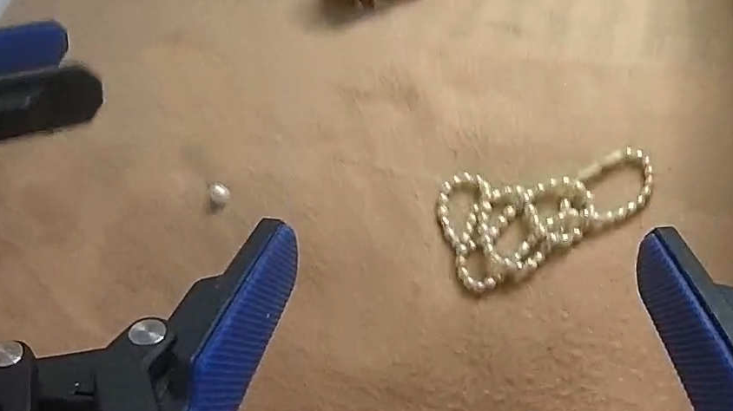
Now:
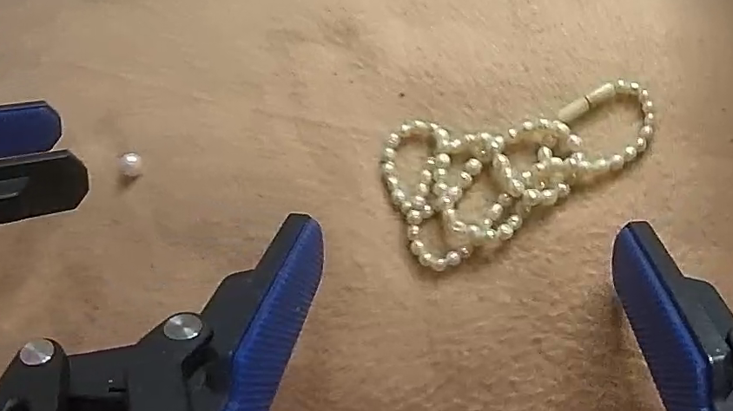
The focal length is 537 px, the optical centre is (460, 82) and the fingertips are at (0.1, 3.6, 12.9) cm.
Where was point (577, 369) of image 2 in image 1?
[579, 371]
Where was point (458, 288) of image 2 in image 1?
[493, 306]
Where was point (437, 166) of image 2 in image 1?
[481, 211]
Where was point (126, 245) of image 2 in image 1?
[212, 261]
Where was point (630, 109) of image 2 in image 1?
[634, 172]
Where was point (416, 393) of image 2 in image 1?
[455, 384]
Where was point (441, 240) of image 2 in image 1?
[482, 269]
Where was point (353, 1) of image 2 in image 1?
[413, 66]
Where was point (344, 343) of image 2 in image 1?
[401, 345]
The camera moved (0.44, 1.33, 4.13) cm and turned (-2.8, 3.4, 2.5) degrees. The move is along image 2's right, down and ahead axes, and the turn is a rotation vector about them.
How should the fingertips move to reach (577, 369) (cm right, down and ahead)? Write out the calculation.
Same point in image 1: (579, 371)
Lens distortion: too large to triangulate
Depth ≈ 11.5 cm
Right of the camera ≈ 2.8 cm
Down from the camera ≈ 7.0 cm
Offset = (right, down, depth) - fingertips = (2.8, 7.0, 11.5) - (0.1, 3.6, 12.9) = (2.7, 3.4, -1.4) cm
Between the fingers? no
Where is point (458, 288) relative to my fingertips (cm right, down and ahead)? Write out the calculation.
Same point in image 1: (493, 306)
Lens distortion: too large to triangulate
Depth ≈ 13.1 cm
Right of the camera ≈ 0.0 cm
Down from the camera ≈ 5.3 cm
Offset = (right, down, depth) - fingertips = (0.0, 5.3, 13.1) - (0.1, 3.6, 12.9) = (-0.1, 1.7, 0.2) cm
Between the fingers? maybe
